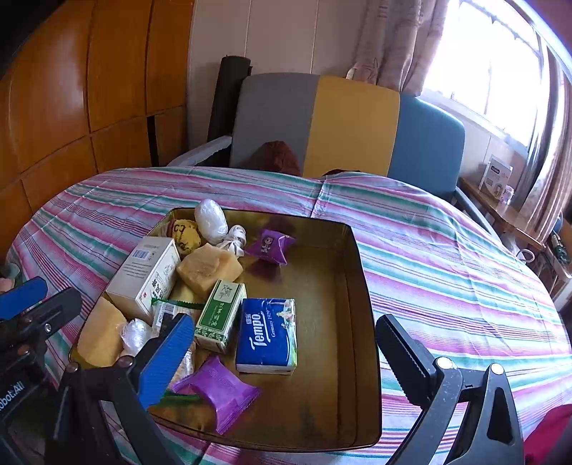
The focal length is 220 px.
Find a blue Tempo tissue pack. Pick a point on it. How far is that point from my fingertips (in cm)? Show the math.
Where the fingertips would meet: at (286, 310), depth ≈ 12.9 cm
Blue Tempo tissue pack: at (268, 336), depth ≈ 18.4 cm
Ahead = object depth − fingertip depth = 18.4 − 12.9 = 5.5 cm
Right of the fingertips ≈ -1.5 cm
Down from the fingertips ≈ 4.0 cm
Distance = √(ahead² + right² + down²) = √(5.5² + (-1.5)² + 4.0²) = 7.0 cm
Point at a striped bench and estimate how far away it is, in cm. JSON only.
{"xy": [354, 128], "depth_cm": 80.6}
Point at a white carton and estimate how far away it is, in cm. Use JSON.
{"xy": [143, 279], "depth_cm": 19.2}
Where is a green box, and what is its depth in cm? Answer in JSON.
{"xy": [222, 311], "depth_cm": 19.8}
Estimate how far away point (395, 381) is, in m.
0.182
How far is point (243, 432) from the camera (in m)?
0.140
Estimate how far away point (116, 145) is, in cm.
73.8
